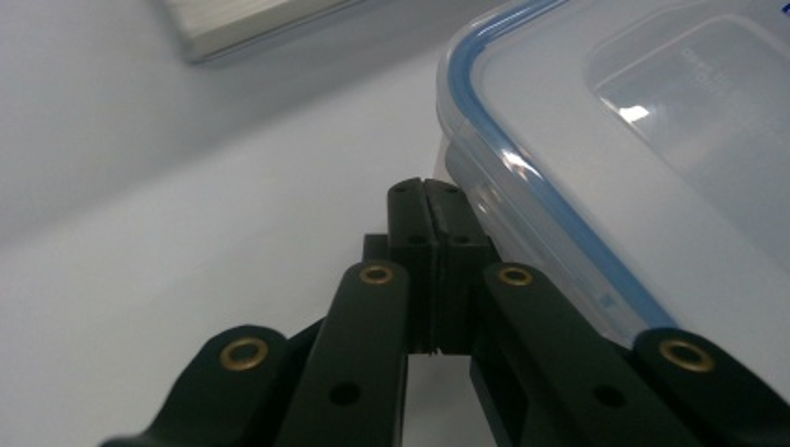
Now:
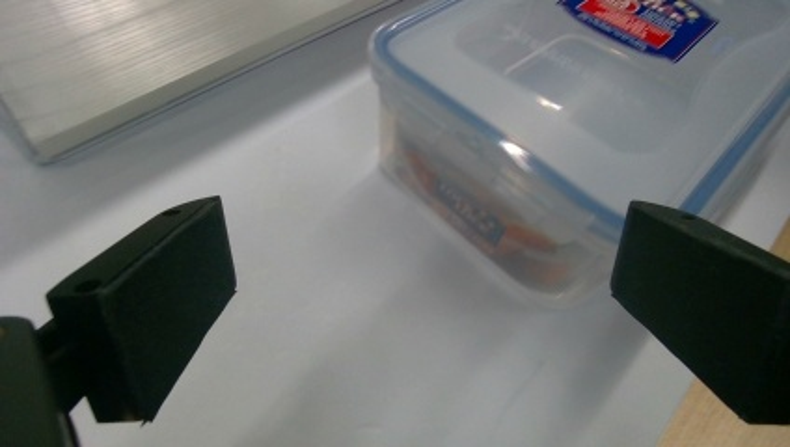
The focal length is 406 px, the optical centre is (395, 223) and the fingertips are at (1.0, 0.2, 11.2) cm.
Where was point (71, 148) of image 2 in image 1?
[225, 47]
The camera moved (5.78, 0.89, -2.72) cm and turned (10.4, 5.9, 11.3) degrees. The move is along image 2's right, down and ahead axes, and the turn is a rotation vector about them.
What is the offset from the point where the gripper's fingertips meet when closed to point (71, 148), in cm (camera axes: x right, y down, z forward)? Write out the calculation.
In image 1: (225, 47)
Lens distortion: small
Corrected for the turn = (225, 47) rotated by (-10.4, -5.9, -11.3) degrees = (160, 162)
Parallax in x = 160 - 71 = 89 px
Pixels from centre = 160 - 395 = -235 px
Depth = (focal length * move right - pixels from centre * move ahead) / parallax = (406 * 5.78 - (-235) * (-2.72)) / 89 = (2346.68 - 639.2) / 89 = 1707.48 / 89 = 19.2 cm
Right of the camera ≈ -15.5 cm
Down from the camera ≈ -3.6 cm
From the fingertips = (right, down, depth) - fingertips = (-15.5, -3.6, 19.2) - (1.0, 0.2, 11.2) = (-16.5, -3.8, 8.0) cm
Between the fingers? no
